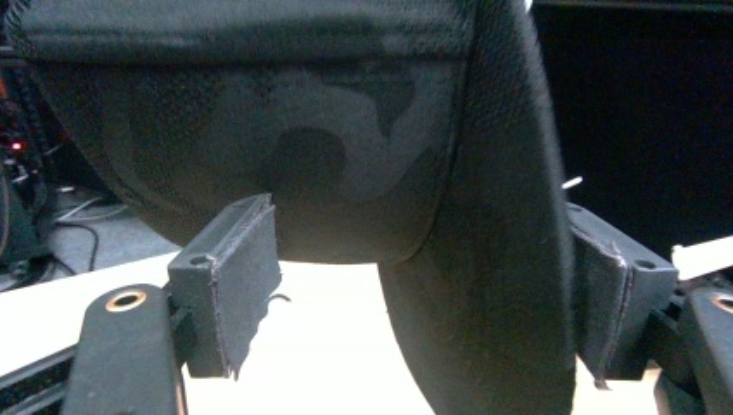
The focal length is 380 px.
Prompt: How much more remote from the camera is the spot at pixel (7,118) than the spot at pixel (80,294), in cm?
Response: 101.6

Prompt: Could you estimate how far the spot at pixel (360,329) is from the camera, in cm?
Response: 41.4

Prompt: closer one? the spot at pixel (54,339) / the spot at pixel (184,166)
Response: spot at pixel (184,166)

